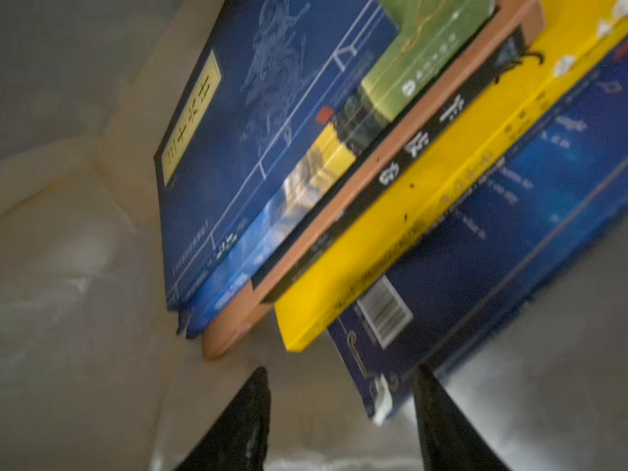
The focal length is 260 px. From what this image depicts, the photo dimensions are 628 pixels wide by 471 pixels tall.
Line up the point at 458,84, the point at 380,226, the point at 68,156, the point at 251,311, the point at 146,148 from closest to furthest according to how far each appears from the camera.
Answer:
the point at 458,84 → the point at 380,226 → the point at 251,311 → the point at 68,156 → the point at 146,148

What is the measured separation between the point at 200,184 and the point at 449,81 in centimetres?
13.3

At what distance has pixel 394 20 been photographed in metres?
0.082

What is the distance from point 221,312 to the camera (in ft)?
0.468

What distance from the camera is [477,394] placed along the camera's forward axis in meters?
0.120

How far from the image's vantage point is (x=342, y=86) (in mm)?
93

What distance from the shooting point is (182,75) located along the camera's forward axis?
0.188 meters

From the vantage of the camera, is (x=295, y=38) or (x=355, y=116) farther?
(x=295, y=38)

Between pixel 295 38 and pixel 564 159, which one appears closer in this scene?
pixel 564 159

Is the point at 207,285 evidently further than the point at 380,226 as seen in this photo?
Yes

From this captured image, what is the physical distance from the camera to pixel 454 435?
0.064 meters

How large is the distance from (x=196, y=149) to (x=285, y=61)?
81 mm

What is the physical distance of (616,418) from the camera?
0.302 feet

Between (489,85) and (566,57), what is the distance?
21mm

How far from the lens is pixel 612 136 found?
0.250 ft

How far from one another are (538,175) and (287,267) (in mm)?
100

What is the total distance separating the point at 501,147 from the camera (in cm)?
8.8

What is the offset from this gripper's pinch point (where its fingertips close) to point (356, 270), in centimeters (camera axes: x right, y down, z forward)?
(1.1, -3.5, 1.5)

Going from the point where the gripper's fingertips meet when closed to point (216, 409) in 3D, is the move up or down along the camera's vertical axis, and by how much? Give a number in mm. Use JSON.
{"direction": "down", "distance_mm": 30}

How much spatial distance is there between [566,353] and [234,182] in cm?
16.2

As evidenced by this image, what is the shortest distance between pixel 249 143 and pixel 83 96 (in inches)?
4.16

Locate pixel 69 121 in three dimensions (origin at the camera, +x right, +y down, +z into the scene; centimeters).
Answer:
(-13.6, -5.9, 15.5)

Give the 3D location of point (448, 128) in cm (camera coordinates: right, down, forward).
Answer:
(5.0, -3.7, 9.3)

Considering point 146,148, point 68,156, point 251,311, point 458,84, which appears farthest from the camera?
point 146,148

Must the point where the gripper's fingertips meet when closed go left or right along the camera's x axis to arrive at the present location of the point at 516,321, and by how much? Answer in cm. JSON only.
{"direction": "right", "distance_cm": 8.4}

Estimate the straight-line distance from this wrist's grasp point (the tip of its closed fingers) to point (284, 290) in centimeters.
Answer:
4.4

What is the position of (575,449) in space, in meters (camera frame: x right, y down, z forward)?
(0.102, 0.078, 0.097)
